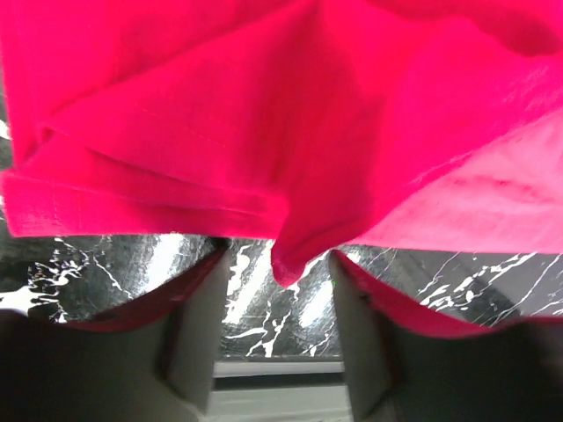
### Give the pixel coordinates of a magenta t-shirt.
(264, 114)

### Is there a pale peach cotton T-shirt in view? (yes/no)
no

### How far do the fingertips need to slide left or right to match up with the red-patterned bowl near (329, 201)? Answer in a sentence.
There isn't a red-patterned bowl in this view.

